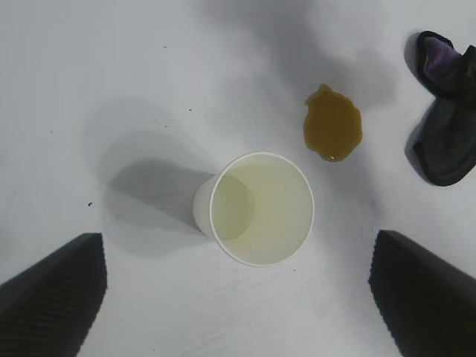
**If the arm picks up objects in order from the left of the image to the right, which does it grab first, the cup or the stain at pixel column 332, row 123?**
the cup

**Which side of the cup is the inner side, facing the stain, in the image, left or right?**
right

